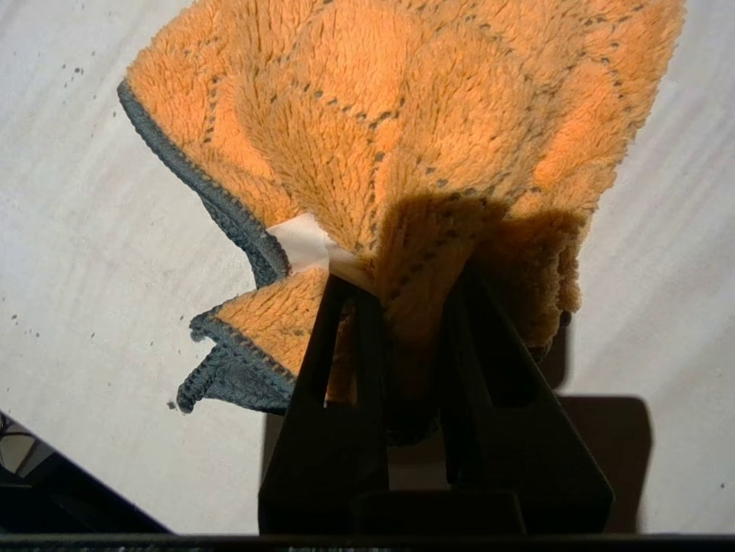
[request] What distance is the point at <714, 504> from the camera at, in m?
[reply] 0.151
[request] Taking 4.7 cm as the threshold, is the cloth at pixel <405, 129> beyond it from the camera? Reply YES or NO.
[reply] YES
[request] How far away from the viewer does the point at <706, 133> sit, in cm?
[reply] 14.8
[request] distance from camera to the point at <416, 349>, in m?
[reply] 0.105
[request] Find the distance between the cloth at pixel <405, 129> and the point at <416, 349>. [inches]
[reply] 1.9
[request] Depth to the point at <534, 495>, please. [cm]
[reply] 6.6
